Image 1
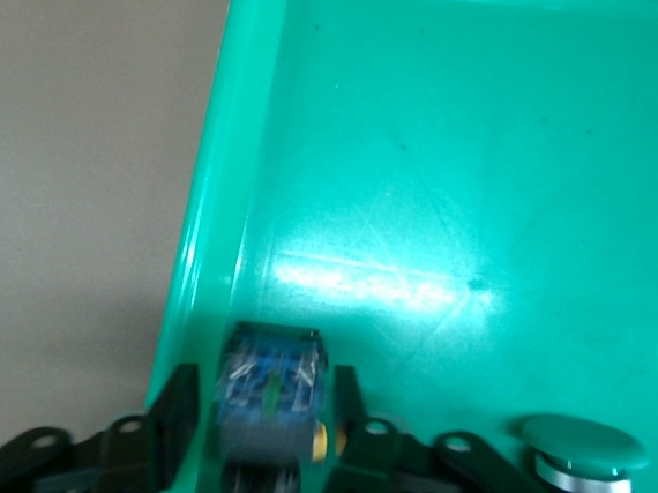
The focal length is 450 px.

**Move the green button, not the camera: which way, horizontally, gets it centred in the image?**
left

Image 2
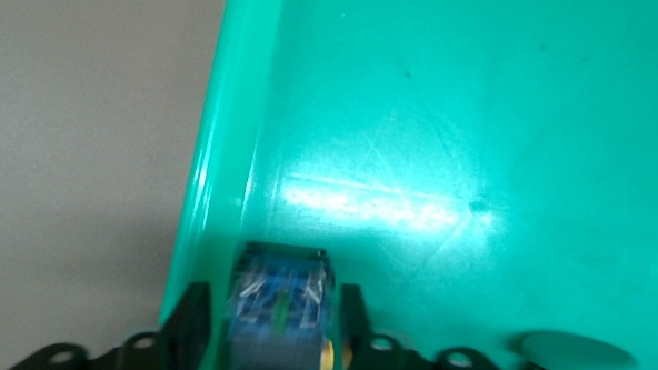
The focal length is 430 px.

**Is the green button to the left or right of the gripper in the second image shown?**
right

